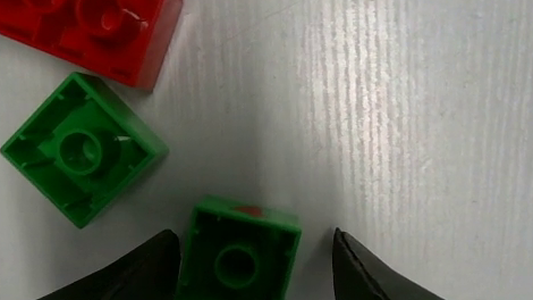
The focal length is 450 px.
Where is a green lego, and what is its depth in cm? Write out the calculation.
Pixel: (83, 148)
Edges: (41, 191), (126, 106)
Size in the image = √((126 − 41)² + (191 − 106)²) = 120 px
Physical size ≈ 3.4 cm
Distance from the camera = focal length × physical size ÷ size in the image = 450 × 3.4 ÷ 120 = 12.8 cm
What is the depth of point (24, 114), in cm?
14.3
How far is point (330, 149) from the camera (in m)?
0.15
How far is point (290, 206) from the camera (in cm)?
14.9
